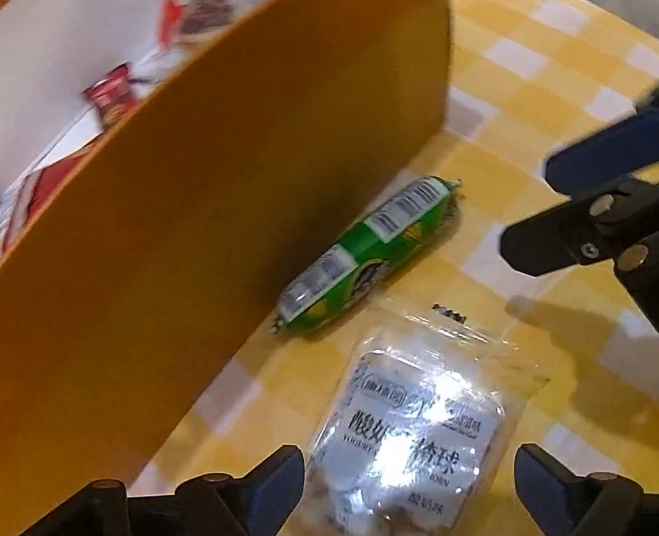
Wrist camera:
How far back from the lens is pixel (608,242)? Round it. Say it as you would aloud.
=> four inches
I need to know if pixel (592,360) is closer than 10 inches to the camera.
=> yes
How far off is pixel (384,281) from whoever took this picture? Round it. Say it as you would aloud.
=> eight inches
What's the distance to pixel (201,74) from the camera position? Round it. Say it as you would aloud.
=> four inches
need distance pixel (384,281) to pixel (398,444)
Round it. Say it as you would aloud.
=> three inches
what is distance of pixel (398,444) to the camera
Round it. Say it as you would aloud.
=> six inches
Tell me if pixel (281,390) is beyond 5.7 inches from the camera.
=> yes
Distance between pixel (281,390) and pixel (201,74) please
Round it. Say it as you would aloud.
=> five inches
